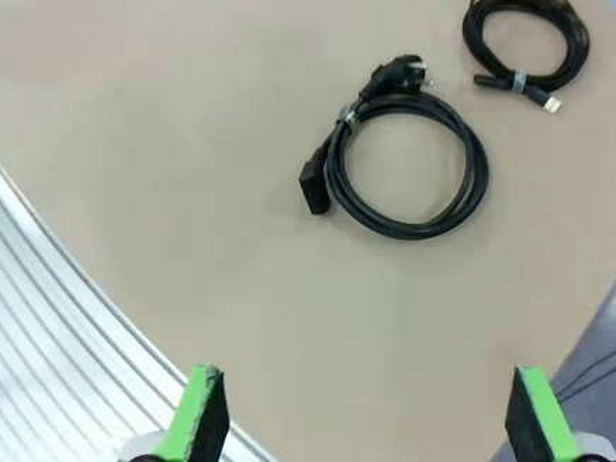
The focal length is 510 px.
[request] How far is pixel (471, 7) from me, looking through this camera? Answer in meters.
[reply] Close to 0.466 m.
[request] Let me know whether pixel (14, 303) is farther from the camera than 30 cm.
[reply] Yes.
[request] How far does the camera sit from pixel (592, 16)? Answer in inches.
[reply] Around 18.8 in.
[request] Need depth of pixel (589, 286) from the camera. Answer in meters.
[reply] That's 0.403 m.
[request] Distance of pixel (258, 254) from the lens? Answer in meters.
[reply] 0.455 m.
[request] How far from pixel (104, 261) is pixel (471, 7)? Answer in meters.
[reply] Around 0.445 m, point to point.
